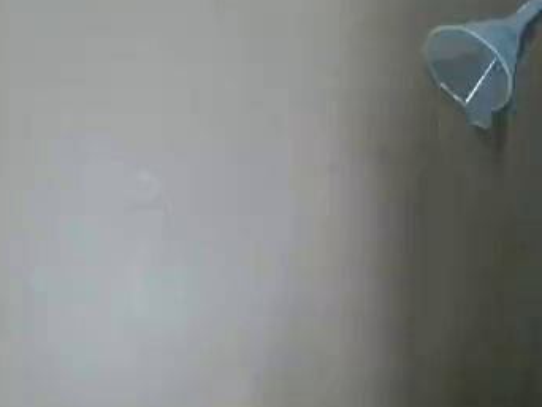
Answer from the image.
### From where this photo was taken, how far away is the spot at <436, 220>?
Roughly 61.2 centimetres.

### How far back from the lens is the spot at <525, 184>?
Roughly 61.0 centimetres.

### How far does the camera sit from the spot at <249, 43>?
Roughly 58.0 centimetres.

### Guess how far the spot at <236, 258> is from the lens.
Roughly 60.7 centimetres.

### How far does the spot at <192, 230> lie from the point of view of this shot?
Roughly 60.1 centimetres.

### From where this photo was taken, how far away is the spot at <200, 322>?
Roughly 61.4 centimetres.

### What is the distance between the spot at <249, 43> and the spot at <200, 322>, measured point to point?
Roughly 27.4 centimetres.

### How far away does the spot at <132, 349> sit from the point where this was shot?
Roughly 61.5 centimetres.

